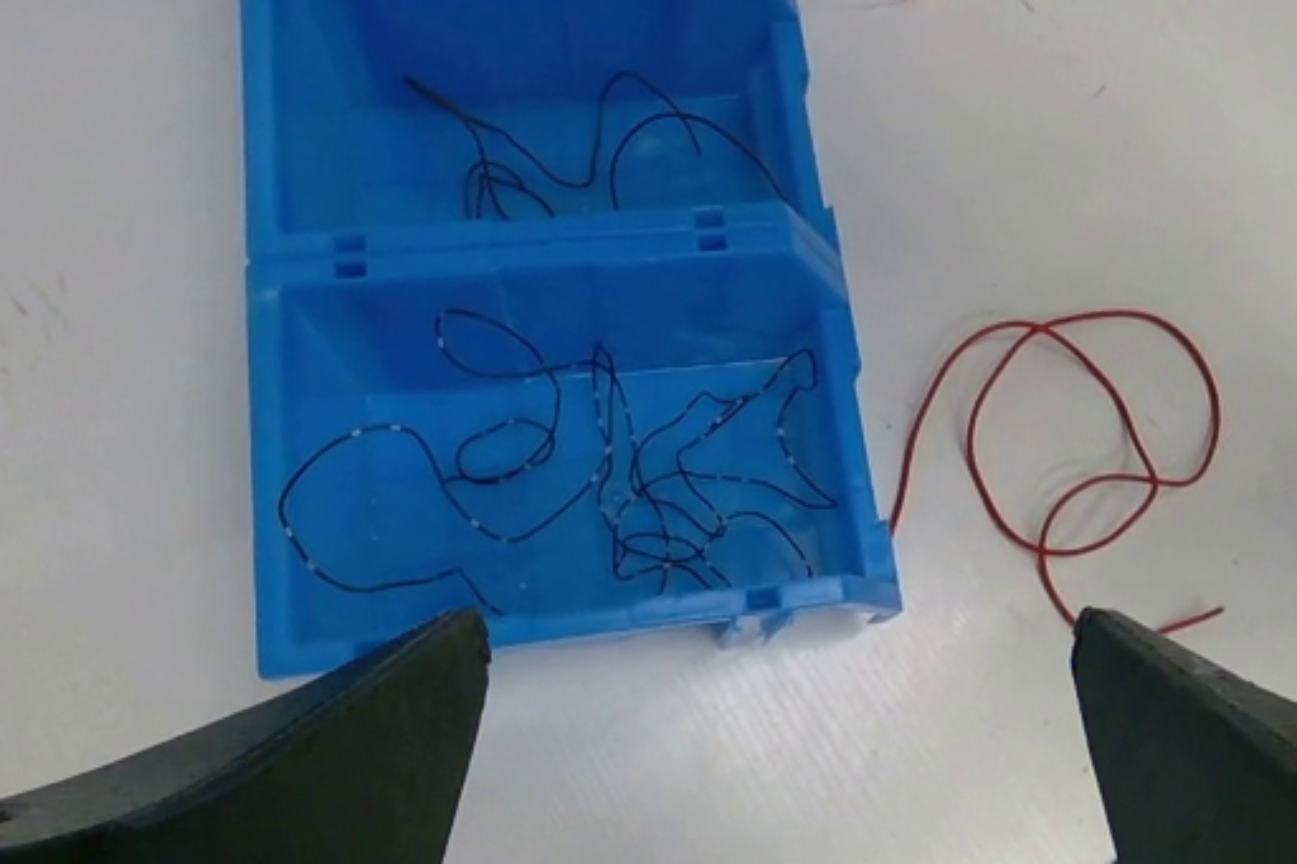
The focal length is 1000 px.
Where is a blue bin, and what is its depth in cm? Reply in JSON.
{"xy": [556, 366], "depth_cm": 44.9}
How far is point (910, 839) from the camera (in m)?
0.449
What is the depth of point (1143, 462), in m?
0.500
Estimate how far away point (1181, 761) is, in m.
0.108
